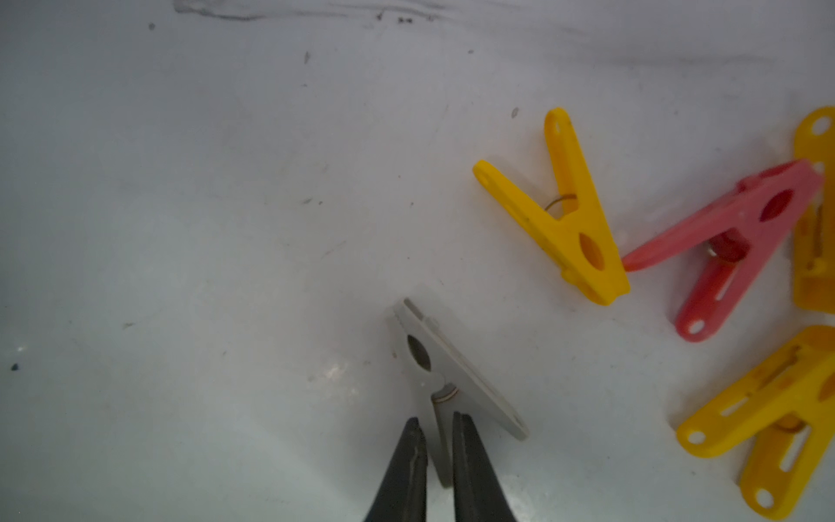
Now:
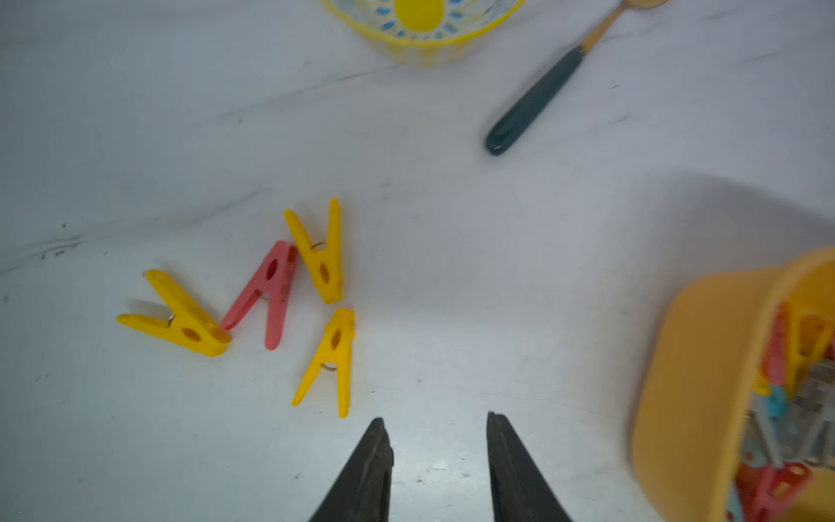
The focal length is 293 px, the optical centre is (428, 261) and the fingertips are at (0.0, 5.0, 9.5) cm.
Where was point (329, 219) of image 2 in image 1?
out of view
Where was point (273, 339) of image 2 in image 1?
[701, 323]
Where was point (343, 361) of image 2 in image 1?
[821, 424]
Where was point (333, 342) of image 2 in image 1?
[822, 391]
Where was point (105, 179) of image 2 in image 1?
out of view
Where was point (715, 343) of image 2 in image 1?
out of view
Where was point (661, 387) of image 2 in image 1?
out of view
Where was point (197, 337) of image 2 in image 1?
[597, 261]
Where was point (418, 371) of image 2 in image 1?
out of view
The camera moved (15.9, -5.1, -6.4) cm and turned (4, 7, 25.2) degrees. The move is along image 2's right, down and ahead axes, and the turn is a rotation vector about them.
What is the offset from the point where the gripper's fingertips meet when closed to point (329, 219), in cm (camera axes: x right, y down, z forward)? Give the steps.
Same point in image 1: out of view, so can't triangulate
Estimated depth ≈ 16.3 cm
Right of the camera = (x - centre x) * depth / focal length = (329 - 428) * 16.3 / 293 = -5.5 cm
Down from the camera = (y - centre y) * depth / focal length = (219 - 261) * 16.3 / 293 = -2.3 cm
From the fingertips = (right, down, depth) - fingertips = (-5.5, -2.3, 16.3) - (0.0, 5.0, 9.5) = (-5.5, -7.3, 6.8) cm
Between the fingers? no
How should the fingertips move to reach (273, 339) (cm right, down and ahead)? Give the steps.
Same point in image 1: (701, 323)
Lens distortion: small
Without the rotation = (701, 323) rotated by (-4, -7, -25.2) degrees = (646, 233)
Disparity in x = 646 - 273 = 373 px
Pixels from centre = 646 - 428 = 218 px
Depth = (focal length * move right - pixels from centre * move ahead) / disparity = (293 * 15.9 - 218 * (-6.4)) / 373 = (4658.7 - (-1395.2)) / 373 = 6053.9 / 373 = 16.2 cm
Right of the camera ≈ -8.6 cm
Down from the camera ≈ 4.0 cm
From the fingertips = (right, down, depth) - fingertips = (-8.6, 4.0, 16.2) - (0.0, 5.0, 9.5) = (-8.6, -1.0, 6.7) cm
Between the fingers? no
